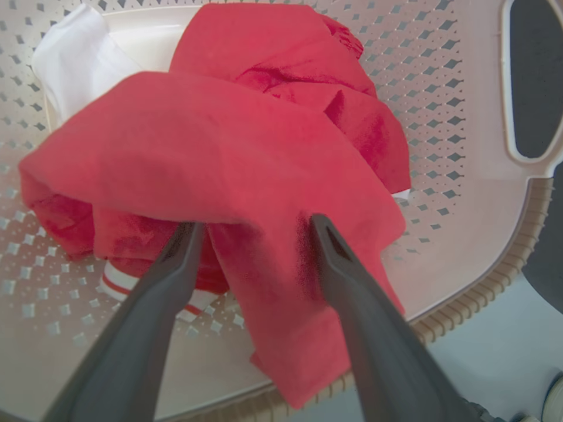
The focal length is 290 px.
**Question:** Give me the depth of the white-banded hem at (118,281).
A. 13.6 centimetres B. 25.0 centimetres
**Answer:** A. 13.6 centimetres

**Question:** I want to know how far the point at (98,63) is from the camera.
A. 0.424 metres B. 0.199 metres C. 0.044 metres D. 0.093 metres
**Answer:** B. 0.199 metres

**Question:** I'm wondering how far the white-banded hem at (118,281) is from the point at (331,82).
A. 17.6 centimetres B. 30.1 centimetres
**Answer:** A. 17.6 centimetres

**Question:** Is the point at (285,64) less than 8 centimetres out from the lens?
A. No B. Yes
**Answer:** A. No

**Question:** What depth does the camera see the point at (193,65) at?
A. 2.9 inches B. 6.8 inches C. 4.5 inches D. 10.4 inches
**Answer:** B. 6.8 inches

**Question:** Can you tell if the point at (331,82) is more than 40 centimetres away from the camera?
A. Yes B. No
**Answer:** B. No

